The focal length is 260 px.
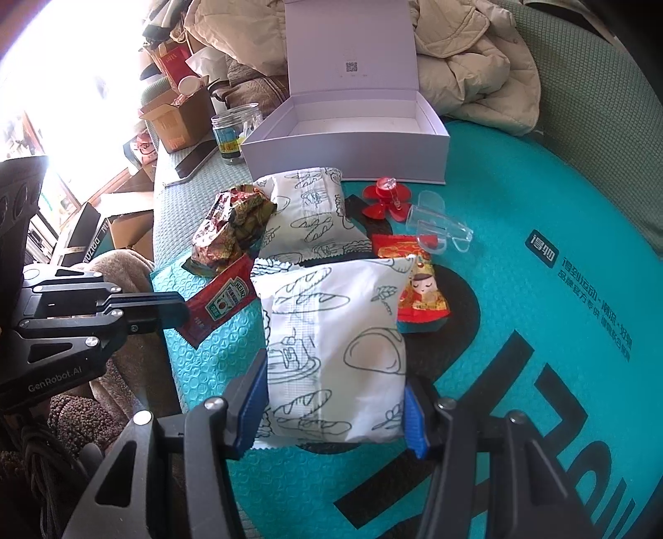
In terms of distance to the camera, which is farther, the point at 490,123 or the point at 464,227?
the point at 490,123

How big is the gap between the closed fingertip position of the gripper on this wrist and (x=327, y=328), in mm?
43

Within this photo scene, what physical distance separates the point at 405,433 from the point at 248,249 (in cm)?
16.3

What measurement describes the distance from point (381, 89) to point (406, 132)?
0.219 m

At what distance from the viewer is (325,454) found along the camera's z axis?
0.430 ft

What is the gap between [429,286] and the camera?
0.167 meters

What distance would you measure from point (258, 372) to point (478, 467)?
0.483 ft

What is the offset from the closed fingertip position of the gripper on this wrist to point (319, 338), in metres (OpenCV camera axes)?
(-0.005, -0.018, -0.038)

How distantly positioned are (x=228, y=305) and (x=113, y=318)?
0.270ft

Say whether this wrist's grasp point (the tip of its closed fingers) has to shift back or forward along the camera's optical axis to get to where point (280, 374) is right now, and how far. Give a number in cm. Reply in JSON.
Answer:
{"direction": "back", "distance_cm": 3.9}

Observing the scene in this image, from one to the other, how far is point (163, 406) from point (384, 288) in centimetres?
22.8

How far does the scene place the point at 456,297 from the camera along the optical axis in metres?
0.176

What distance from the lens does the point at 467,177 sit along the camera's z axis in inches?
9.93

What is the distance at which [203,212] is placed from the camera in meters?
0.279

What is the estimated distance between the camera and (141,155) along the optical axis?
0.975m

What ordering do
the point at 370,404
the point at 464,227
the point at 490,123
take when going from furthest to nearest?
the point at 490,123
the point at 464,227
the point at 370,404

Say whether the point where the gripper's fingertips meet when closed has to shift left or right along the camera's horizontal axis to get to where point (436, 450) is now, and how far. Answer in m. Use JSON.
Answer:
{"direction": "right", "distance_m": 0.032}

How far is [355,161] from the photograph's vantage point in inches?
9.50

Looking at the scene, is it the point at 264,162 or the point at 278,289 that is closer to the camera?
the point at 278,289

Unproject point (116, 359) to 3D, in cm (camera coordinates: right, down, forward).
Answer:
(-20.4, 6.9, 17.3)

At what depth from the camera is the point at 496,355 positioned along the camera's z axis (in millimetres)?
148

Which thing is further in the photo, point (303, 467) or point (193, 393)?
point (193, 393)

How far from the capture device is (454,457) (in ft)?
0.166

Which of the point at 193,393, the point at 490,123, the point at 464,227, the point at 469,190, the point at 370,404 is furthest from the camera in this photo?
the point at 490,123

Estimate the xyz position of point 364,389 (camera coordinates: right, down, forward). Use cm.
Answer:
(1.3, 3.7, 8.7)

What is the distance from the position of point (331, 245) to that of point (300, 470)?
0.158m

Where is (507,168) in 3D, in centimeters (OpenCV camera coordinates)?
(24.6, -16.3, 26.1)
